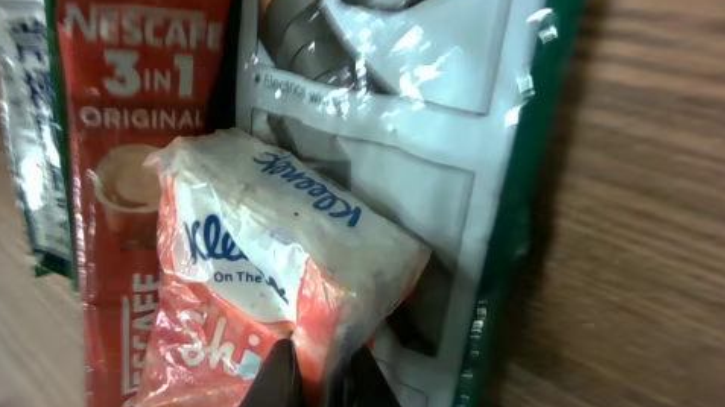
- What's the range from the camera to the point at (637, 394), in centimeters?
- 8.5 centimeters
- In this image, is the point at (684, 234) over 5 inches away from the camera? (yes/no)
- no
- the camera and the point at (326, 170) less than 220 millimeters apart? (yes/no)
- yes
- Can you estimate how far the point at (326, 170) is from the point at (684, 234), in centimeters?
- 5.6 centimeters
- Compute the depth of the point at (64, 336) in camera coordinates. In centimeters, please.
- 23.2 centimeters
